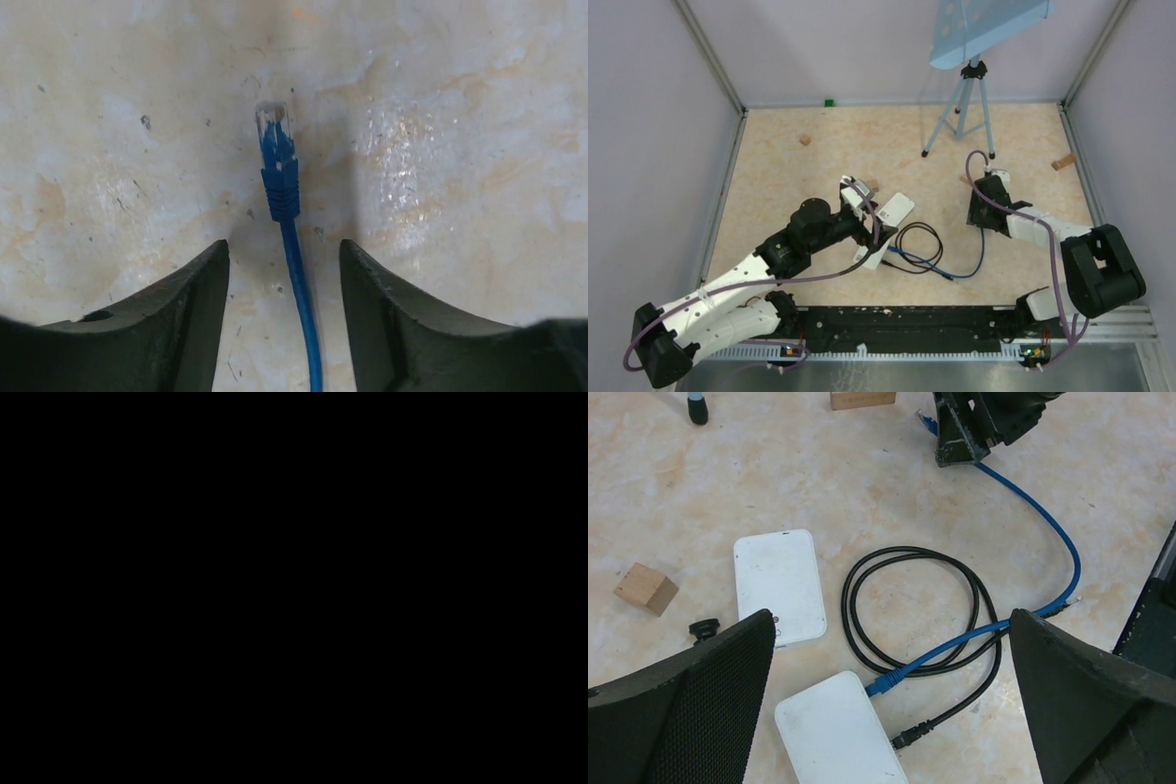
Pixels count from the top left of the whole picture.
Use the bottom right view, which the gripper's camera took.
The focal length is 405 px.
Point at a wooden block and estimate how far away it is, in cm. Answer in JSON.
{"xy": [645, 588], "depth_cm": 32.2}
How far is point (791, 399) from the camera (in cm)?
46.4
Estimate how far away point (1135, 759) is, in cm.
7.2
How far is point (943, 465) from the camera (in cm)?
43.3
